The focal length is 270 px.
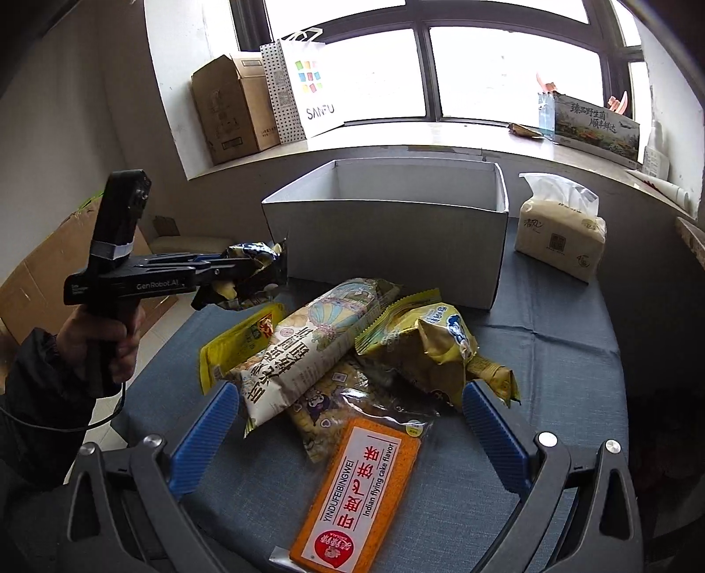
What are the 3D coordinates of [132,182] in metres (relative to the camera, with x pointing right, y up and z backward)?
(-0.164, 0.094, -0.142)

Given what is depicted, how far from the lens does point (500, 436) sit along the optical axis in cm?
7.2

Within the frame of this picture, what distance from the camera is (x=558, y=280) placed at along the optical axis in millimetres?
290

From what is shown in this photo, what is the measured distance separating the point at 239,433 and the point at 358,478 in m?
0.123

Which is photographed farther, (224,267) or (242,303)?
(242,303)

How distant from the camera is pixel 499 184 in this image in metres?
0.289

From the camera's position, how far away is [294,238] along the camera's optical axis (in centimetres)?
33.8

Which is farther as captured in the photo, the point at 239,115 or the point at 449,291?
the point at 239,115

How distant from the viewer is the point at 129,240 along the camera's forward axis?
172 millimetres

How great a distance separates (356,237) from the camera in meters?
0.296

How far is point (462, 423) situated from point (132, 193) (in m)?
0.323

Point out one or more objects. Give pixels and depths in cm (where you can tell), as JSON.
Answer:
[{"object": "yellow-green bag", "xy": [423, 344], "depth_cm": 19.0}, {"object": "box", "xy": [388, 238], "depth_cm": 27.8}, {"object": "long white snack bag", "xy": [304, 348], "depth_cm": 20.4}, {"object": "clear packet", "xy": [331, 410]}, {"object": "orange cake pack", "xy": [361, 494], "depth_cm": 15.3}]

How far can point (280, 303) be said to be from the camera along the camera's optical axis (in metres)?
0.354

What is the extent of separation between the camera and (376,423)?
0.189m

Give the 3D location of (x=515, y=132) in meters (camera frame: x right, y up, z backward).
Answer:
(0.464, 0.475, -0.527)

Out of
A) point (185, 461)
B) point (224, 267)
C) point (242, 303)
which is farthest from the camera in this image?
point (242, 303)

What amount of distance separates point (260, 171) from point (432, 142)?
1.437ft

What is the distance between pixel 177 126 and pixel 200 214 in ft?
1.176
